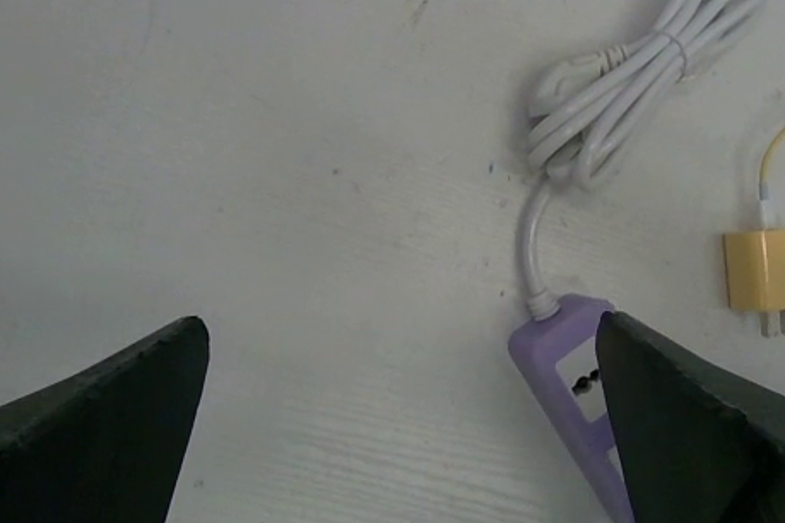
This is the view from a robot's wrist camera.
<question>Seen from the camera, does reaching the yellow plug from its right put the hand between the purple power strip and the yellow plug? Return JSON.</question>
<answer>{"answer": "no"}</answer>
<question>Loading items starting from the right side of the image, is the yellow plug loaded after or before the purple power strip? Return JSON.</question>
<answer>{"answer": "before"}</answer>
